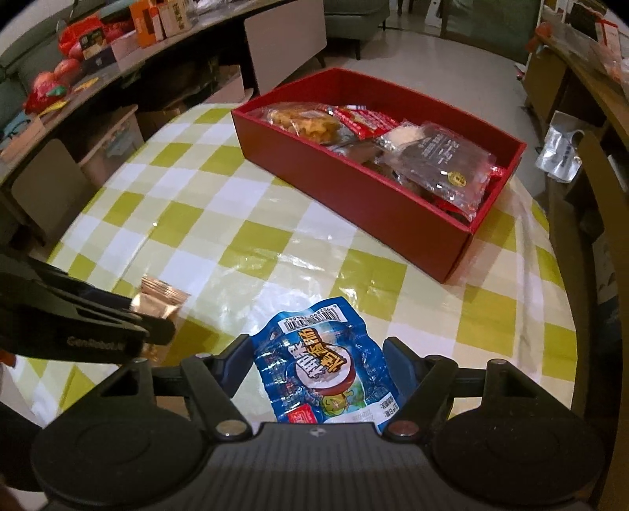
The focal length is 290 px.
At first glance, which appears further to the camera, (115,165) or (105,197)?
(115,165)

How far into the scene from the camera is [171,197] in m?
0.32

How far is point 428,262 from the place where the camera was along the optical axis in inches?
8.99

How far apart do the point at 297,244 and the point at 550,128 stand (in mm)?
757

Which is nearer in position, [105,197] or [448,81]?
[105,197]

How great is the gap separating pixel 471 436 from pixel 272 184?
12.13 inches

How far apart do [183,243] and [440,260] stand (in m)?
0.25

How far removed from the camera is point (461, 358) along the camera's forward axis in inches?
7.94

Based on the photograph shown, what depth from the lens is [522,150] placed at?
0.23 meters

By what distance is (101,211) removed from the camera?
330 millimetres

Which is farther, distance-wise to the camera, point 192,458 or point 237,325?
point 237,325

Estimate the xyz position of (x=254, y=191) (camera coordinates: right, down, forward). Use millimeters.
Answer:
(-70, -90, 311)

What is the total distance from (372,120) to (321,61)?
110.0cm

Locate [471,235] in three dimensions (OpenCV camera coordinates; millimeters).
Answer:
(103, -25, 177)

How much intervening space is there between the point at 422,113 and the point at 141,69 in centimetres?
48.9

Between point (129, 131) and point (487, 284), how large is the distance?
2.103ft

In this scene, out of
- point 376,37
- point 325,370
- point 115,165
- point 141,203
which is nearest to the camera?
point 325,370

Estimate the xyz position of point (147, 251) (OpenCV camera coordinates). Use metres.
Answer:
(-0.187, -0.023, 0.283)

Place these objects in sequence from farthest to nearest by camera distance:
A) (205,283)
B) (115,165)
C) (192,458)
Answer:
(115,165) → (205,283) → (192,458)

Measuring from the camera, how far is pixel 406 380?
0.10 metres

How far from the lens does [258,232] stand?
0.28 metres

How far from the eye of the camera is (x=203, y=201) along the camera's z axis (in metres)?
0.31

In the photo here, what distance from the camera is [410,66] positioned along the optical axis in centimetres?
109.5
